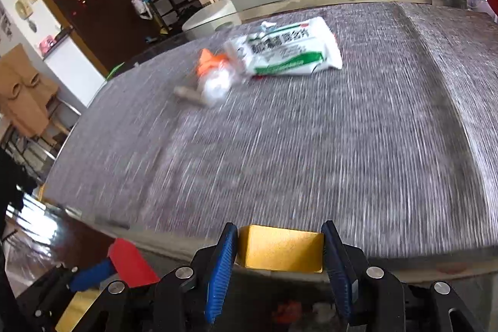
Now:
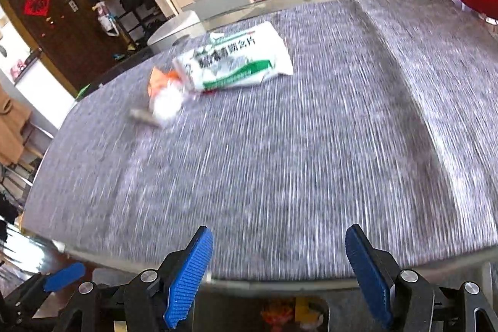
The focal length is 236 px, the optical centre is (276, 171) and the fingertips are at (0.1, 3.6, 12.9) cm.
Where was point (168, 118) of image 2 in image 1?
[217, 98]
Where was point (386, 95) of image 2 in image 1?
[428, 98]
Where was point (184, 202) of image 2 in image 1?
[233, 179]
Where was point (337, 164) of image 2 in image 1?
[384, 154]
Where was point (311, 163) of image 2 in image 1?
[361, 152]
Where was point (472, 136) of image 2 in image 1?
out of view
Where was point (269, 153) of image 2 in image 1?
[320, 139]
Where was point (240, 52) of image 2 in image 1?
[294, 42]
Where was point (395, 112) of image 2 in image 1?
[436, 114]
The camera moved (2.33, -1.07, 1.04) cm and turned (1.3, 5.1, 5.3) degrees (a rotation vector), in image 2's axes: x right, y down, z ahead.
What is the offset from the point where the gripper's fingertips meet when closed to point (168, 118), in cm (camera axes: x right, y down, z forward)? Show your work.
In image 1: (217, 98)
Lens distortion: too large to triangulate
Depth by eye ≈ 23.9 cm
Right of the camera ≈ -12.1 cm
Down from the camera ≈ -6.0 cm
Offset = (right, down, depth) - fingertips = (-12.1, -6.0, 23.9) - (0.1, 3.6, 12.9) = (-12.2, -9.6, 11.0) cm
Between the fingers? no
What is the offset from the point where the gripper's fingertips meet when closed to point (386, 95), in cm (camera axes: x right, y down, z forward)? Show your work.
In image 1: (428, 98)
Lens distortion: too large to triangulate
Depth by eye ≈ 18.4 cm
Right of the camera ≈ 9.7 cm
Down from the camera ≈ -6.7 cm
Offset = (right, down, depth) - fingertips = (9.7, -6.7, 18.4) - (0.1, 3.6, 12.9) = (9.6, -10.3, 5.5) cm
Between the fingers? no
